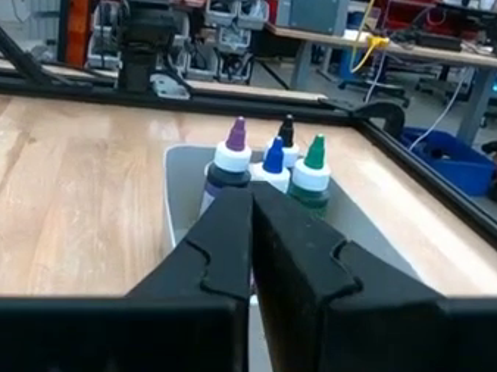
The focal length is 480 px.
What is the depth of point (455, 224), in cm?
52.0
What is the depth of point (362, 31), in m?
2.433
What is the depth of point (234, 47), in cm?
229.4
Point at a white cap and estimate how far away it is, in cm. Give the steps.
Location: (312, 180)
Edges: (292, 171), (328, 180)
Apparent span = √((328 - 292)² + (180 - 171)²) = 37 px
Real span ≈ 2.7 cm
Depth = focal length · real span / apparent span = 480 · 2.7 / 37 = 35.0 cm
